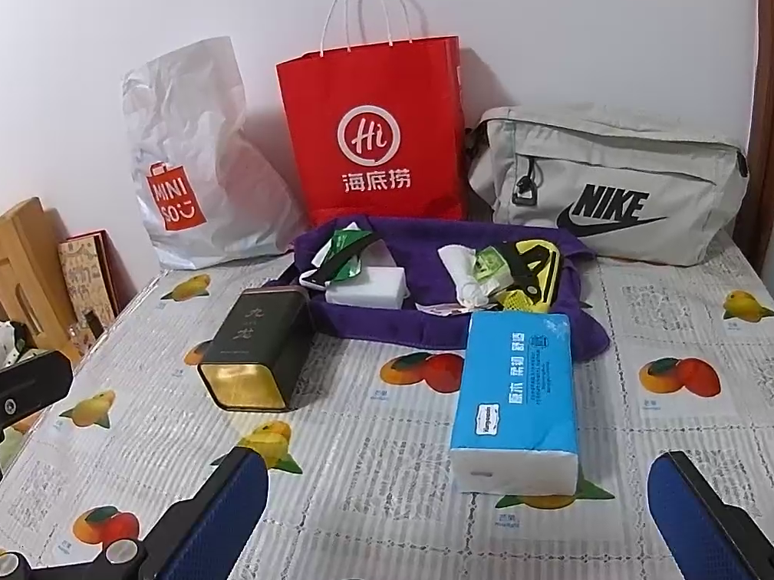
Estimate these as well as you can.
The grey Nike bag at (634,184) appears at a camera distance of 54.3 cm.
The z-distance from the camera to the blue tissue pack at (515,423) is 32.1 cm.
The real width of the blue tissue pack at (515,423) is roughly 8.5 cm.
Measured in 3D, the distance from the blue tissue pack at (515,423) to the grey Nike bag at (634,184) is 37.3 cm.
